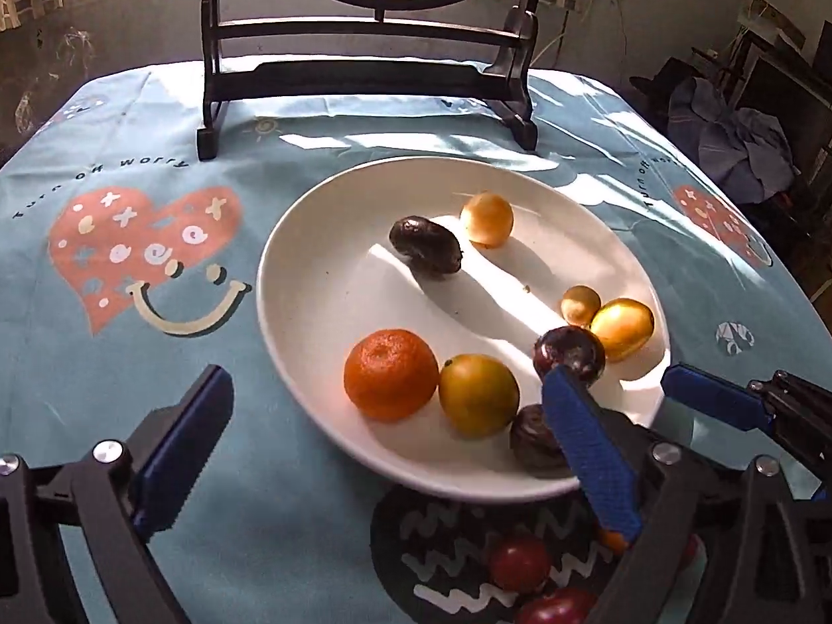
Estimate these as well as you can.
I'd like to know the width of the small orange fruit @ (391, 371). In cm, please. Probably around 4.3 cm.
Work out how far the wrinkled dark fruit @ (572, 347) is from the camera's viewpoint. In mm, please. Maybe 209 mm.
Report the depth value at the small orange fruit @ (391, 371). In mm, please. Estimated at 175 mm.
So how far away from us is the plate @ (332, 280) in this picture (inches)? I'd estimate 10.0 in.
